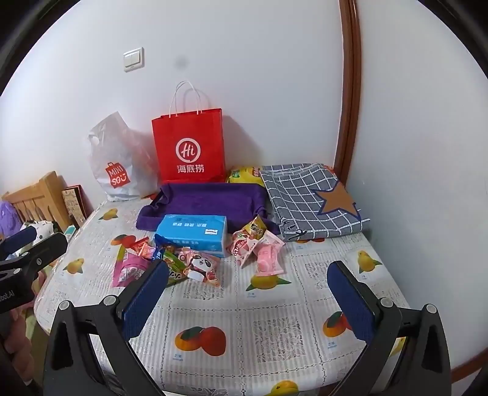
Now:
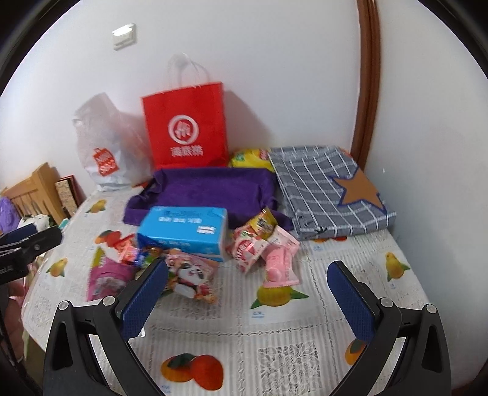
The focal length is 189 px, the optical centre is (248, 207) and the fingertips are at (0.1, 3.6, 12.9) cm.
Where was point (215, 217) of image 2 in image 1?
[217, 223]
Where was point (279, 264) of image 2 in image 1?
[267, 258]
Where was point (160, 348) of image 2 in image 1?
[175, 323]
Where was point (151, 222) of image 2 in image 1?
[166, 226]
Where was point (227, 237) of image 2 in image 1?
[227, 239]
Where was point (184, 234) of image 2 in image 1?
[194, 235]
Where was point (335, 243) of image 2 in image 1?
[313, 243]
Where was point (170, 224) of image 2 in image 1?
[182, 227]
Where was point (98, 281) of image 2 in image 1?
[124, 270]
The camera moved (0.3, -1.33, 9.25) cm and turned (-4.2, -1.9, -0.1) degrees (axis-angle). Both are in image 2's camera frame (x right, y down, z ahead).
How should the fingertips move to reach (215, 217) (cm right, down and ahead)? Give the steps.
In image 1: (217, 223)
Lens distortion: small
Without the rotation = (217, 223) rotated by (4.2, 1.9, 0.1) degrees = (223, 209)
Parallax in x = 223 - 215 = 8 px, too small to triangulate
Depth by eye ≈ 31.2 cm
Right of the camera ≈ -5.4 cm
Down from the camera ≈ 1.8 cm
Offset = (right, down, depth) - fingertips = (-5.4, 1.8, 31.2) - (0.1, 3.6, 12.9) = (-5.5, -1.8, 18.3) cm
Between the fingers? no
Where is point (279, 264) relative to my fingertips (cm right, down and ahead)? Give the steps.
In image 1: (267, 258)
Lens distortion: too large to triangulate
Depth by eye ≈ 27.1 cm
Right of the camera ≈ 4.7 cm
Down from the camera ≈ 8.6 cm
Offset = (right, down, depth) - fingertips = (4.7, 8.6, 27.1) - (0.1, 3.6, 12.9) = (4.6, 5.0, 14.2) cm
Between the fingers? no
